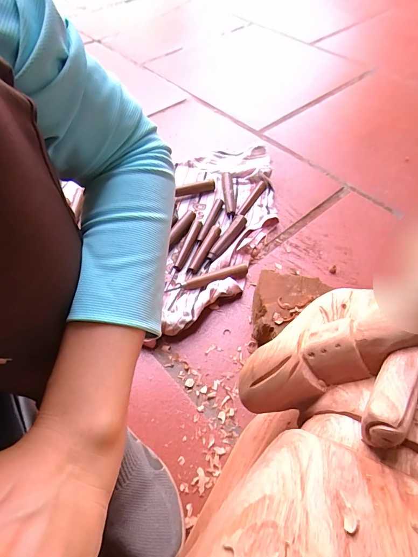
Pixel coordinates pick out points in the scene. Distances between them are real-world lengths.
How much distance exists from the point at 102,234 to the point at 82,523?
0.149 m

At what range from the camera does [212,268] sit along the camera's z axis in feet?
1.908

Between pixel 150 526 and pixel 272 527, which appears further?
pixel 150 526

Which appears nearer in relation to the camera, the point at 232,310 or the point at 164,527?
the point at 164,527

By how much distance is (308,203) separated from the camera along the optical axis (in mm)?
714

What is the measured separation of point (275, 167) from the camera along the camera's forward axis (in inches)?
30.96

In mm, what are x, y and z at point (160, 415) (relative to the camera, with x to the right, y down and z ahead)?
(-64, 180, 445)

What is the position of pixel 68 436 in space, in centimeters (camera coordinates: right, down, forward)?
(-6.8, 7.7, 16.4)

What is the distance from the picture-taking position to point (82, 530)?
143mm

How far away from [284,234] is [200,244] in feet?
0.555

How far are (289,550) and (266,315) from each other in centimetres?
30.0

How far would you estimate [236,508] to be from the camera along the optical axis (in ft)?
0.668

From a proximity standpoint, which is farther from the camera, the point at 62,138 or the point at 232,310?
the point at 232,310

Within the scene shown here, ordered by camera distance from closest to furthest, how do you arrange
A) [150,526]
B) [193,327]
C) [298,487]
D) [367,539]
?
1. [367,539]
2. [298,487]
3. [150,526]
4. [193,327]

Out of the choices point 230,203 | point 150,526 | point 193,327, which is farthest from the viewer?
point 230,203

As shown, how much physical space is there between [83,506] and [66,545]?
0.052 feet

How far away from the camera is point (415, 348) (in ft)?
0.703

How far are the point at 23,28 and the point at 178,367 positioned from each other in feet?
1.347

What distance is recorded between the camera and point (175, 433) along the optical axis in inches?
17.03

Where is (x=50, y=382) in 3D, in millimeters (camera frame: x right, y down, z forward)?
(-85, 56, 183)

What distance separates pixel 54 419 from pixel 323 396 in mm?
172

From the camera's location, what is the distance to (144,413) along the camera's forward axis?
44.5 cm

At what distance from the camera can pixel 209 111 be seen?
3.137ft
